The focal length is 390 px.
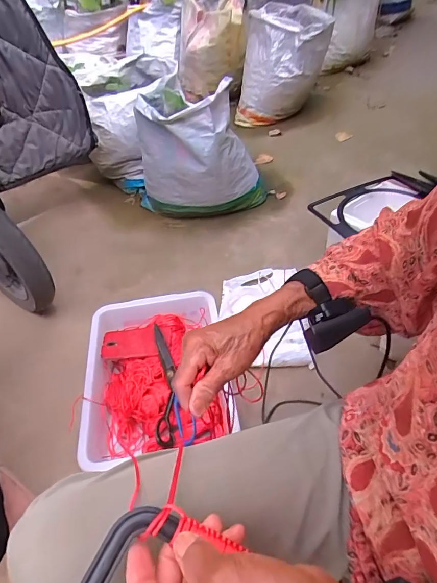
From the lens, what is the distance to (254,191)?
1409mm

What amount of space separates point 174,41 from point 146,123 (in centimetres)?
124.0

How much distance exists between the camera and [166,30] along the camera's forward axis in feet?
6.844

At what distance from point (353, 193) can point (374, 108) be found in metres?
1.099

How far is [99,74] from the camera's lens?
58.67 inches

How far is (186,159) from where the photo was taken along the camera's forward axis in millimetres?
1204

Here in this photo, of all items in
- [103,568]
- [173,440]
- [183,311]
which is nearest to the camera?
[103,568]

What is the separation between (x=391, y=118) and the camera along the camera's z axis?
1851mm

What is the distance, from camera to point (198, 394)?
403 millimetres

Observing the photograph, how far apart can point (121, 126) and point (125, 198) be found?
0.878ft

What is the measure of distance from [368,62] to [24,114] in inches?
84.37

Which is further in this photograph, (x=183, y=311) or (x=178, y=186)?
(x=178, y=186)

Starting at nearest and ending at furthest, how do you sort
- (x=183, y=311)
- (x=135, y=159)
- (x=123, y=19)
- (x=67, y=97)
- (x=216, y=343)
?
(x=216, y=343), (x=183, y=311), (x=67, y=97), (x=135, y=159), (x=123, y=19)

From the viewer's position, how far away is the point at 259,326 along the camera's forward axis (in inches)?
16.36

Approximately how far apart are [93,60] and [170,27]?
65.8 centimetres

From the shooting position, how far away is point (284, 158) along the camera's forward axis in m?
1.674

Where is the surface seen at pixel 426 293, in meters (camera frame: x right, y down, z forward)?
(0.196, 0.002, 0.369)

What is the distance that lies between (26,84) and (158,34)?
1.189 metres

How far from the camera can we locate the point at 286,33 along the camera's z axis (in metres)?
1.656

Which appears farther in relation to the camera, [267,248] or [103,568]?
[267,248]

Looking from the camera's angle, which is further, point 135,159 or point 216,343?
point 135,159

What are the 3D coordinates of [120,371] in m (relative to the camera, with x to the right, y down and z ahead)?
(-0.235, 0.193, 0.941)

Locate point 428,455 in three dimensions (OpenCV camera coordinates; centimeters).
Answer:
(14.6, 11.4, 27.2)
